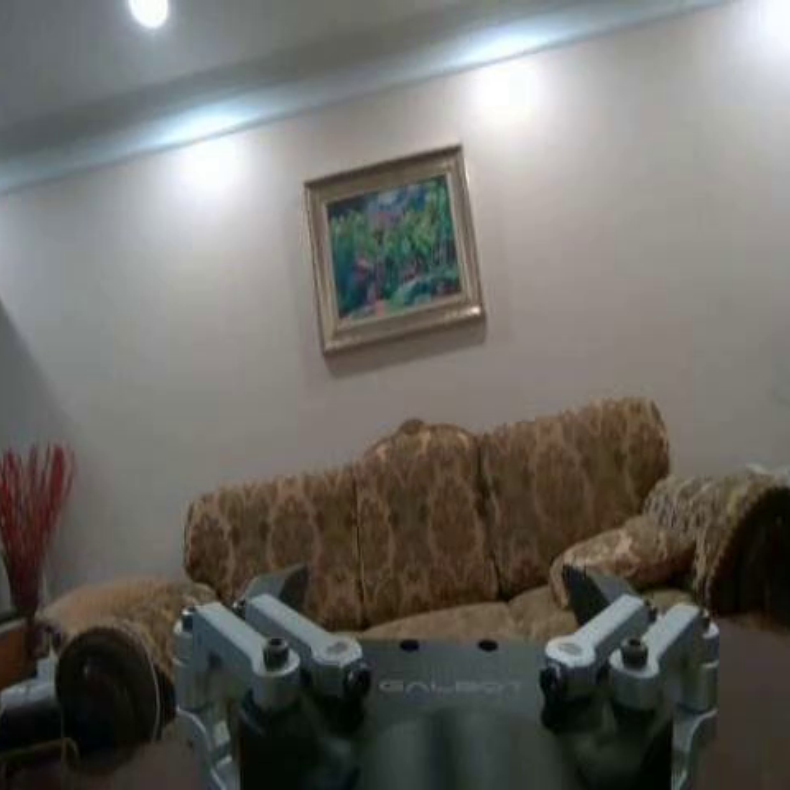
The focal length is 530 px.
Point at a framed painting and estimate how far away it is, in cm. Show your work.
Location: (394, 247)
Edge pixels: (313, 261), (473, 238)
Size in the image = √((473 − 313)² + (261 − 238)²) = 162 px
Actual size ≈ 81.0 cm
Distance from the camera = focal length × actual size / size in the image = 530 × 81.0 / 162 = 265.0 cm
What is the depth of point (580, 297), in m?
2.619
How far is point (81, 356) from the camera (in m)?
2.761
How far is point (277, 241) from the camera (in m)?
2.739
